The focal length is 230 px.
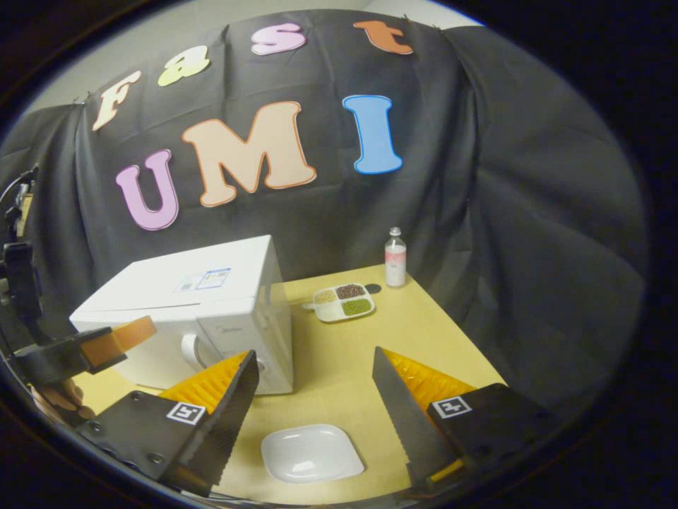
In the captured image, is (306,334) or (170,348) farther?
(306,334)

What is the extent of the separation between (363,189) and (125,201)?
87.9cm

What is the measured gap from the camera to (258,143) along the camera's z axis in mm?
540

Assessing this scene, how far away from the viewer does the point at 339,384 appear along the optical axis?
14.15 inches

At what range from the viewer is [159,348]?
23.2cm

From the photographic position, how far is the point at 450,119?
556mm

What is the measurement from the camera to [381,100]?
526mm

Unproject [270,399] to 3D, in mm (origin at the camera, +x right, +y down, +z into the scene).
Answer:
(-121, 315, 328)

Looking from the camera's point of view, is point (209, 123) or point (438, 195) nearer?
point (209, 123)

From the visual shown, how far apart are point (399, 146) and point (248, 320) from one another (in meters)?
0.673

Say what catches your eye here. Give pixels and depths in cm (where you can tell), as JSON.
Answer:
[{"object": "curved white handle", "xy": [190, 352], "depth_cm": 21.2}, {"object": "white square plate", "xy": [311, 452]}, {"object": "white microwave oven", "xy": [198, 310], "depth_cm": 23.2}, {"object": "small divided tray", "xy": [344, 302], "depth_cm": 60.0}, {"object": "small clear bottle", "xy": [395, 249]}, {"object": "pale wooden counter", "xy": [345, 368], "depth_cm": 39.6}]

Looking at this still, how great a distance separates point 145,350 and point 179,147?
2.129 feet

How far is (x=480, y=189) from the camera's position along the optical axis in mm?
663

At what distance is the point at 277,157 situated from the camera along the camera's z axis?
0.570 m

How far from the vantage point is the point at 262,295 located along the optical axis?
286 mm

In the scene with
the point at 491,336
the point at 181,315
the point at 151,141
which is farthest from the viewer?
the point at 491,336

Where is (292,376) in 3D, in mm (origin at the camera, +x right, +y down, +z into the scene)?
(-81, 262, 358)

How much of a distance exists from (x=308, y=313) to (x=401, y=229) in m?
0.433
